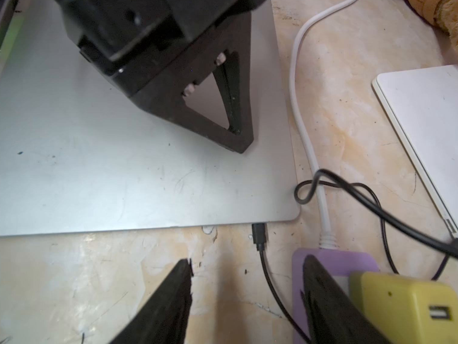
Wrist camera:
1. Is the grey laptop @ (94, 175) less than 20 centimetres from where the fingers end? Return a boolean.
true
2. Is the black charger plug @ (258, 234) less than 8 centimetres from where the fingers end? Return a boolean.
true
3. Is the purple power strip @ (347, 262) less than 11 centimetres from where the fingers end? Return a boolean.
true
